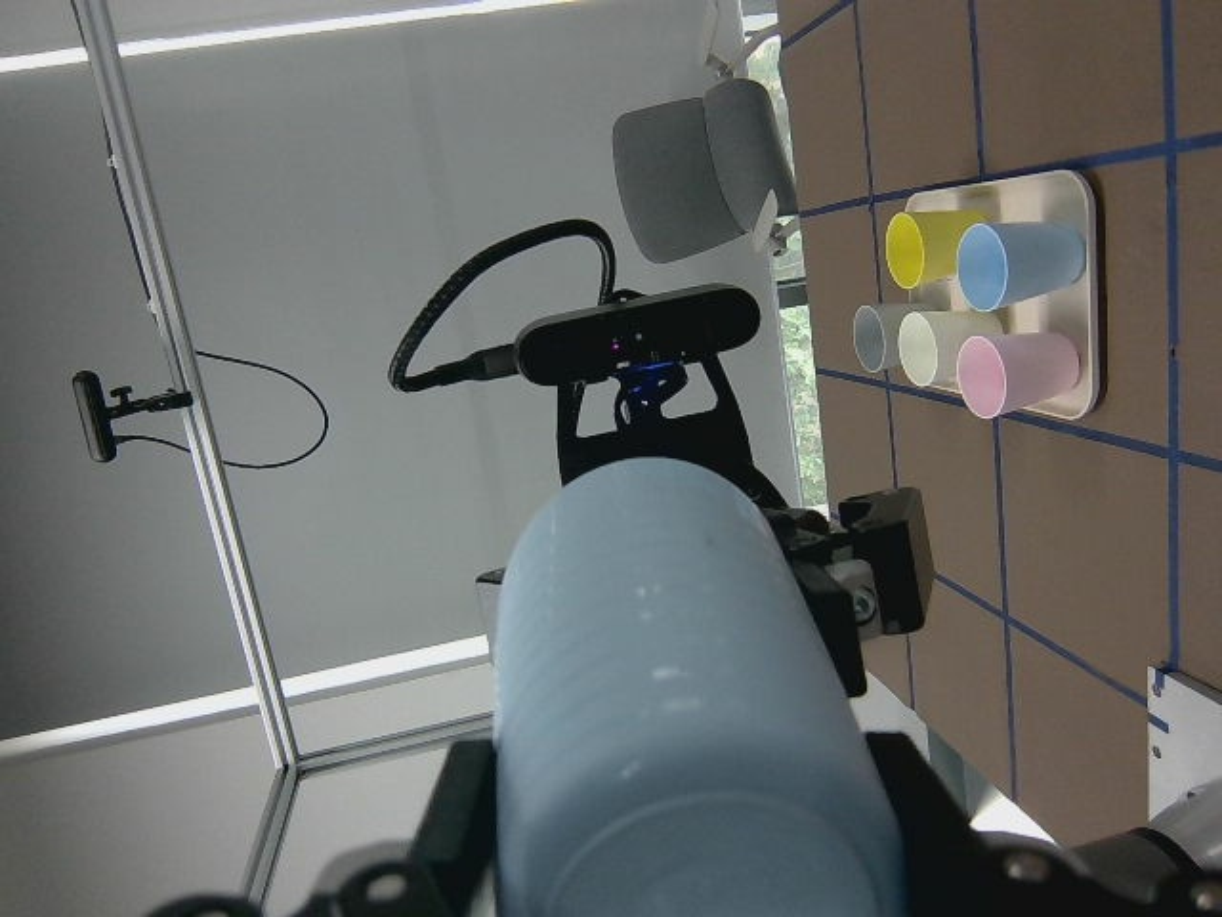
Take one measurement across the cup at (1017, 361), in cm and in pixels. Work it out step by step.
Real size ~ 6.5 cm
Edge pixels: (1016, 336), (1021, 408)
Size in the image = sqrt((1021 - 1016)**2 + (408 - 336)**2) = 72 px
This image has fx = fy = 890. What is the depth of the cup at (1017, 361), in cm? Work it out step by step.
Distance from the camera = focal length * real size / size in the image = 890 * 6.5 / 72 = 80.3 cm
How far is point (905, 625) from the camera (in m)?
0.273
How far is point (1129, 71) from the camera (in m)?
0.677
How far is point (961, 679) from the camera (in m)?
1.126
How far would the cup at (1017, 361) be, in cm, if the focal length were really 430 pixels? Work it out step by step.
Distance from the camera = focal length * real size / size in the image = 430 * 6.5 / 72 = 38.8 cm
